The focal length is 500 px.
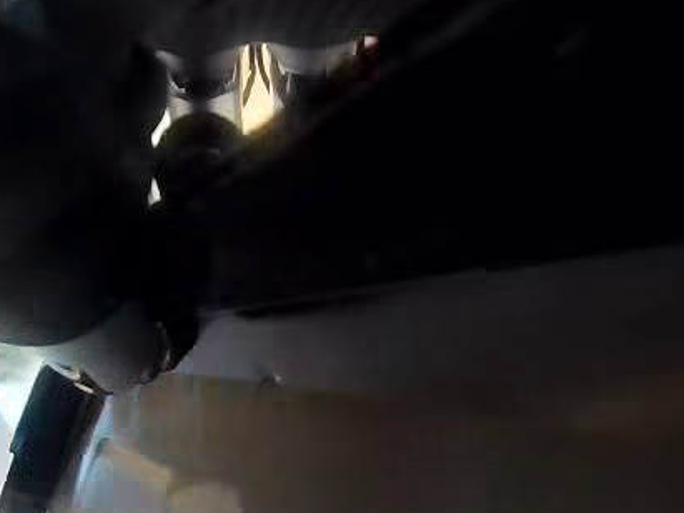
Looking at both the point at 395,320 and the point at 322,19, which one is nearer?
the point at 322,19

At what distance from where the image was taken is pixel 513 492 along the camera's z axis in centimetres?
7.6

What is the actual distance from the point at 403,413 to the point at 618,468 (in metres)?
0.034

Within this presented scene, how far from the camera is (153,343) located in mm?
92

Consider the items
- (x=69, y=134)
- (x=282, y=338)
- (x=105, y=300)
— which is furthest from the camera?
(x=282, y=338)

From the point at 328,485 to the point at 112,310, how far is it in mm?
65

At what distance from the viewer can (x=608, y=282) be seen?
6.3 centimetres

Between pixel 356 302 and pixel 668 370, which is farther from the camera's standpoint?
pixel 356 302

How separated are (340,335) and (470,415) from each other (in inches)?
1.15

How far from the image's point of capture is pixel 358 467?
4.09 inches

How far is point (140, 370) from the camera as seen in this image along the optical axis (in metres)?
0.093

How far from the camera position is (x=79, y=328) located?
0.255 ft

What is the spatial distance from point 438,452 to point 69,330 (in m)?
0.066

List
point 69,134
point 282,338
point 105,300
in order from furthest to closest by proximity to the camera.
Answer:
point 282,338
point 105,300
point 69,134

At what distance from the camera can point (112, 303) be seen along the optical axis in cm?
7.8

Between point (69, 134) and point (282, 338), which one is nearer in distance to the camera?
point (69, 134)

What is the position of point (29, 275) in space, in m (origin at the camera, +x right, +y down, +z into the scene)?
(-0.044, 0.003, 0.065)

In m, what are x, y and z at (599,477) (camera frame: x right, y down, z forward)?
(0.032, 0.028, 0.068)

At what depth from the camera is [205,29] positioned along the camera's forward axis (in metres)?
0.063

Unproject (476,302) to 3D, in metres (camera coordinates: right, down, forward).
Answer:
(0.020, 0.007, 0.081)

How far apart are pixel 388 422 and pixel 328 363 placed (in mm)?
18

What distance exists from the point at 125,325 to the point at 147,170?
0.099ft

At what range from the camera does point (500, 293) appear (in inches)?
3.02
